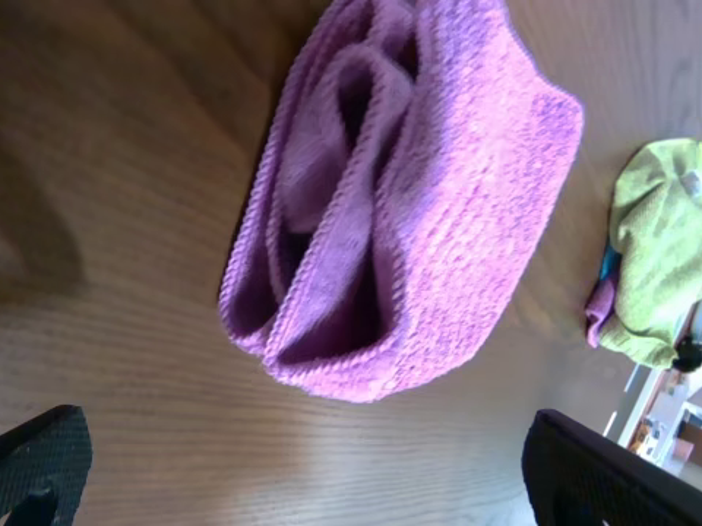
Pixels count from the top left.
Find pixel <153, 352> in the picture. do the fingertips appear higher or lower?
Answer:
lower
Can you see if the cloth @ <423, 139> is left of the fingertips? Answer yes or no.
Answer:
no
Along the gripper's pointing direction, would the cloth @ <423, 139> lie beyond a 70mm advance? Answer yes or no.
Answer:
no
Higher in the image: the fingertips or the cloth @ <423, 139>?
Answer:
the cloth @ <423, 139>
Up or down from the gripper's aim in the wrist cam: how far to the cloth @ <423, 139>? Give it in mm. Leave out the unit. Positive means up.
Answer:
48
